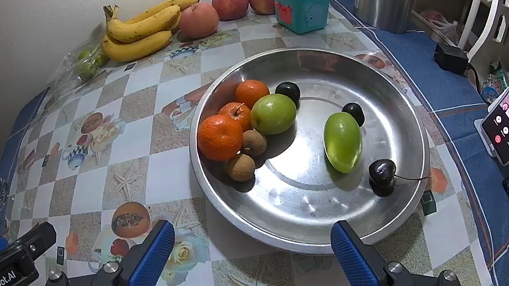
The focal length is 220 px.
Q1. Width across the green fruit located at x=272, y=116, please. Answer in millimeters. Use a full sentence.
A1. To grasp the green fruit located at x=272, y=116, the gripper must open about 42 mm.

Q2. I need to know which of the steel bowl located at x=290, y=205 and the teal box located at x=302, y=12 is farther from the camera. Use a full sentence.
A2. Of the steel bowl located at x=290, y=205 and the teal box located at x=302, y=12, the one with the larger depth is the teal box.

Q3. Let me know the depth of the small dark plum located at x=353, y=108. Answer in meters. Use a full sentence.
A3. From the viewpoint of this photo, the small dark plum located at x=353, y=108 is 0.198 m away.

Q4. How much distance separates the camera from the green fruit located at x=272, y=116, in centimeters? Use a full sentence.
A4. In camera coordinates, the green fruit located at x=272, y=116 has a depth of 19.2 cm.

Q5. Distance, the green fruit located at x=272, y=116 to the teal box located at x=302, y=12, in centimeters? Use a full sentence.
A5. The 3D distance between the green fruit located at x=272, y=116 and the teal box located at x=302, y=12 comes to 21.9 cm.

